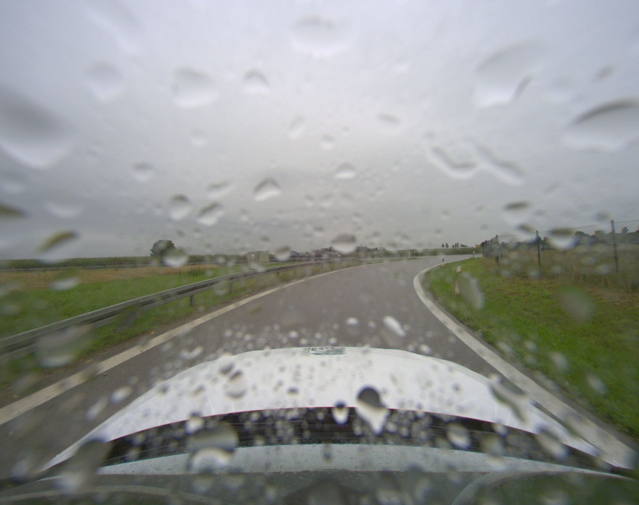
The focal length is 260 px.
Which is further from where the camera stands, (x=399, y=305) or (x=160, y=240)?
(x=160, y=240)

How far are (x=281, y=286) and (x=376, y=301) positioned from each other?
428 cm

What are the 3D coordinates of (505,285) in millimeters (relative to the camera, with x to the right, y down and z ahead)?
(6790, 1172, 9629)

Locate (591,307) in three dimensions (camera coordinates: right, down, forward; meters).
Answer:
(5.97, 1.18, 5.78)

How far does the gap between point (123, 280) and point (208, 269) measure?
218 inches

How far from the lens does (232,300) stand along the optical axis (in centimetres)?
757

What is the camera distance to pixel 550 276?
8.73 metres

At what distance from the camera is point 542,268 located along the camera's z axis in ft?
30.4

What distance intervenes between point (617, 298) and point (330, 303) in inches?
255

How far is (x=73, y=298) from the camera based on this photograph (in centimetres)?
746

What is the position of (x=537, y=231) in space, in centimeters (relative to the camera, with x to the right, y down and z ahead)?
(790, -77, 949)

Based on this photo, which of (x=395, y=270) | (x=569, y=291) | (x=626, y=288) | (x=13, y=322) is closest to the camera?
(x=13, y=322)

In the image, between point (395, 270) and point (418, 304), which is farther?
point (395, 270)

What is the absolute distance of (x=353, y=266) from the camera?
860 inches

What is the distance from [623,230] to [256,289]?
1029cm

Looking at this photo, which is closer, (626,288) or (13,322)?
(13,322)

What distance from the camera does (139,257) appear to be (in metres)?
38.2

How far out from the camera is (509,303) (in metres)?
7.65

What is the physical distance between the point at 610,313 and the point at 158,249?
278ft

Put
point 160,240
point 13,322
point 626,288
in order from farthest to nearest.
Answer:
point 160,240 > point 626,288 > point 13,322

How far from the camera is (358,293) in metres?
8.86

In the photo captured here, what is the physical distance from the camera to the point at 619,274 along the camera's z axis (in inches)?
254

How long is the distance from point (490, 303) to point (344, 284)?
537 centimetres
